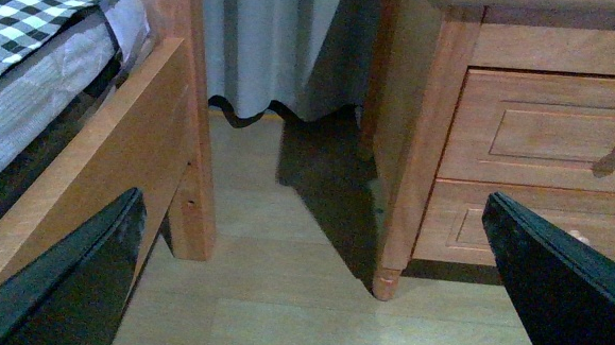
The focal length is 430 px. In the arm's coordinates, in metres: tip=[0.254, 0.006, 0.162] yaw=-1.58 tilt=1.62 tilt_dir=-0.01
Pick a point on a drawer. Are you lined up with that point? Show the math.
Drawer: at (528, 130)
Going straight down, the gripper lands: below the picture
Gap right in the picture ~ 0.267 m
Gap up in the picture ~ 0.311 m
Picture right, in the arm's axes = (cos(yaw), sin(yaw)) = (cos(-1.58), sin(-1.58)) = (-0.009, -1.000)
Picture up, in the arm's axes = (-sin(yaw), cos(yaw)) = (1.000, -0.009)
Move = gap right * picture right + gap up * picture up = 0.267 * (-0.009, -1.000) + 0.311 * (1.000, -0.009) = (0.309, -0.270) m
Goal = tip + move = (0.254, 0.006) + (0.309, -0.270) = (0.563, -0.264) m
Length of the move = sqrt(0.309**2 + (-0.270)**2) = 0.410 m
Lined up (within 0.02 m)? 0.410 >= 0.02, so no
